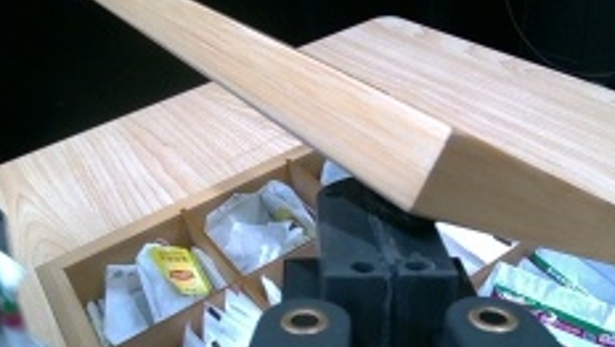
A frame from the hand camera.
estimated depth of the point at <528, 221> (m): 0.085
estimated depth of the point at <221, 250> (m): 0.295
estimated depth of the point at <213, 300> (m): 0.260
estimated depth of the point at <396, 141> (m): 0.072
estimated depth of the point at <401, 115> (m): 0.072
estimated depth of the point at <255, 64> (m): 0.095
